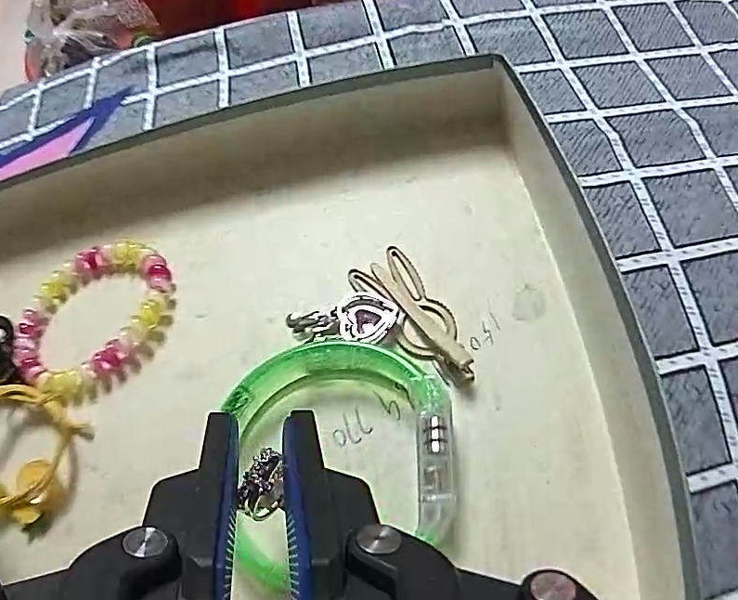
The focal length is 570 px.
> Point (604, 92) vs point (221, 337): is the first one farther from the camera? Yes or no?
Yes
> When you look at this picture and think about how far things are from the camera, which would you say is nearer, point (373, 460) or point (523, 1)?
Point (373, 460)
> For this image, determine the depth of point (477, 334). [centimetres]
18.3 cm
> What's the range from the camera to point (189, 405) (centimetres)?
18.2 cm
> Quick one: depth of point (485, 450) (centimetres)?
16.4 cm
